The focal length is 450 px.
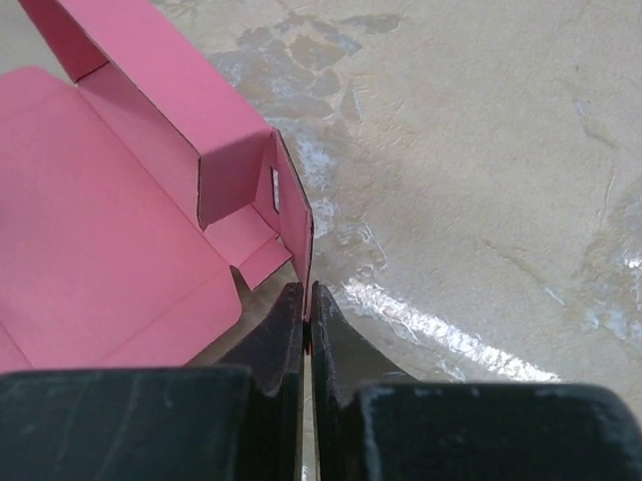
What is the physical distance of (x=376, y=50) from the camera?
0.812 feet

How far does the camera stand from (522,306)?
20.7 cm

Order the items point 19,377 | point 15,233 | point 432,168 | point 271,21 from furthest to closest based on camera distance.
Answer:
point 271,21 → point 432,168 → point 15,233 → point 19,377

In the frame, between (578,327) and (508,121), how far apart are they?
10.6 centimetres

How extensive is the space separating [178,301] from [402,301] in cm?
10.1

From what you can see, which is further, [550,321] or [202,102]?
[550,321]

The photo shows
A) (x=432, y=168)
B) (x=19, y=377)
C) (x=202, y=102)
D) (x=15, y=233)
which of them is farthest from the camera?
(x=432, y=168)

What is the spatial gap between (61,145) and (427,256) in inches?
7.04

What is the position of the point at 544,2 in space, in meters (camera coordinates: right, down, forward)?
(0.124, -0.132, 0.249)

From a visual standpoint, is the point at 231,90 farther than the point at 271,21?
No

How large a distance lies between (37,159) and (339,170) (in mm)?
143

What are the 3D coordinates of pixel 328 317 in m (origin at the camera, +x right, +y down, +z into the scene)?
(0.002, 0.019, 0.111)

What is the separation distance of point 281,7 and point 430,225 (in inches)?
6.07

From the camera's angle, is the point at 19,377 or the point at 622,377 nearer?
the point at 19,377

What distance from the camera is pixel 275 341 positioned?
0.095m

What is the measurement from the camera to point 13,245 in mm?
191

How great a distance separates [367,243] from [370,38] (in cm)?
11.8

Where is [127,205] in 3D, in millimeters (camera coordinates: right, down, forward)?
(-85, -16, 196)

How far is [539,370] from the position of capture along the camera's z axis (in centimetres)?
19.9

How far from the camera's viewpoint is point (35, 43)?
0.867 feet

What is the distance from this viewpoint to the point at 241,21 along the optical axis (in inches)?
10.17

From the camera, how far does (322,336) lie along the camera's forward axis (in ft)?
0.317

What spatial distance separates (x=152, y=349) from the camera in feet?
0.589
